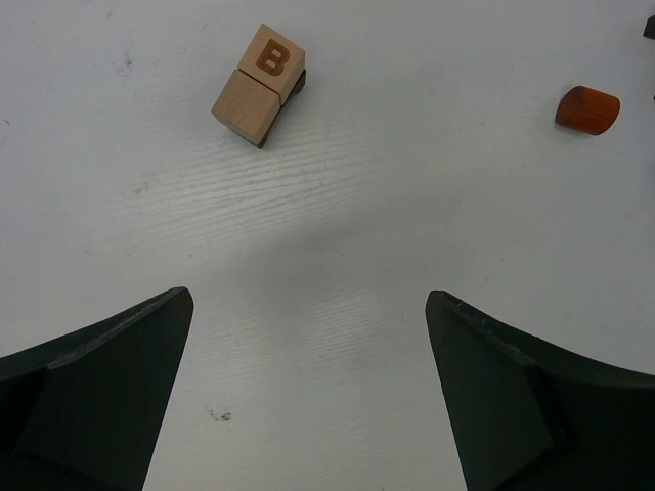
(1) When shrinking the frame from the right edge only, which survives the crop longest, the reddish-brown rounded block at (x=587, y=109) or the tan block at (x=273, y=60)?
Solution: the tan block
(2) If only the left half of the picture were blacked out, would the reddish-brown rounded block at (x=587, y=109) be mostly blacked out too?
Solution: no
